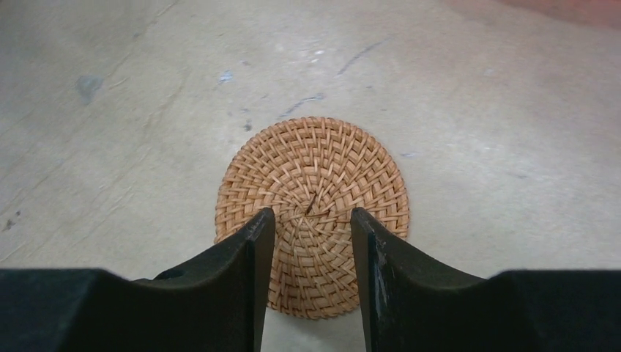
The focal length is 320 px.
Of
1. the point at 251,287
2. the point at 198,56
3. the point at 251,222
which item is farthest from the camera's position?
the point at 198,56

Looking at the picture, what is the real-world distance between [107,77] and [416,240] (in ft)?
0.643

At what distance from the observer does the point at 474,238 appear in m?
0.152

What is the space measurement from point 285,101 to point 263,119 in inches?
0.60

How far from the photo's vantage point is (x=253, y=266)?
0.096 metres

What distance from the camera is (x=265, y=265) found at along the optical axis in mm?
118

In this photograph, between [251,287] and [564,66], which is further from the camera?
[564,66]

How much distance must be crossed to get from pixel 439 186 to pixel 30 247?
22.8 cm

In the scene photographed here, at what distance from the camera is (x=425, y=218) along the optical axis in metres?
0.155

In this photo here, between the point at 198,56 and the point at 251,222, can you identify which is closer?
the point at 251,222

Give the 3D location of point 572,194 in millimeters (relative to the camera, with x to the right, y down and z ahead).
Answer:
(121, 6, 149)

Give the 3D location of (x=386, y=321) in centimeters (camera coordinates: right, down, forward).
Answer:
(1.7, 3.5, 7.9)

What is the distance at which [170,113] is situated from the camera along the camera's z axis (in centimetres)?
17.8

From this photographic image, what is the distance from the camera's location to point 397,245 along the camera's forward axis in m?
0.091

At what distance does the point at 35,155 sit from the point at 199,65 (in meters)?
0.112

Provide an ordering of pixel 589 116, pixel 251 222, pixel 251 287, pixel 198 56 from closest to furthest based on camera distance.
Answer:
pixel 251 287, pixel 251 222, pixel 589 116, pixel 198 56

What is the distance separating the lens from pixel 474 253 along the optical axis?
15.1cm

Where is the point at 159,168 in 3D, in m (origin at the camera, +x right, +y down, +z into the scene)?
(-0.087, -0.007, 0.175)

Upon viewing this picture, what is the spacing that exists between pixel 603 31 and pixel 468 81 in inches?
2.70

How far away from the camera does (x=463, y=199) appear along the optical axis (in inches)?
6.08

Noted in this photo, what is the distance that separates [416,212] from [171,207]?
12.9cm

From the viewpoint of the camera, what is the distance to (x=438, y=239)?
0.504 feet

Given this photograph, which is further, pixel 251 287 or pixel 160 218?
pixel 160 218
